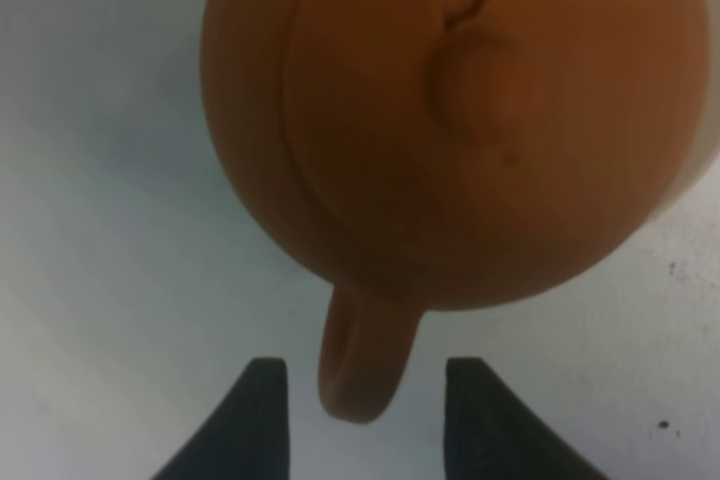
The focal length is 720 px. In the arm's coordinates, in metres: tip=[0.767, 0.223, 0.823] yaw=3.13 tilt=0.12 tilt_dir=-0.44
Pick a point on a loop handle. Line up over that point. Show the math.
Loop handle: pixel (359, 366)
Going straight down, the gripper lands at: (376, 357)
Error right in the image ≈ -0.003 m
Error up in the image ≈ -0.002 m
Image right, in the arm's axes = (cos(yaw), sin(yaw)) = (cos(3.13), sin(3.13)) = (-1.000, 0.012)
Image up, in the arm's axes = (-sin(yaw), cos(yaw)) = (-0.012, -1.000)
Move = error right × image right + error up × image up = -0.003 × (-1.000, 0.012) + (-0.002) × (-0.012, -1.000) = (0.003, 0.002) m
Goal = tip + move = (0.767, 0.223) + (0.003, 0.002) = (0.770, 0.225) m
Distance to move = √(0.003² + 0.002²) = 0.004 m
Already lined up (within 0.02 m)? 0.004 < 0.02, so yes
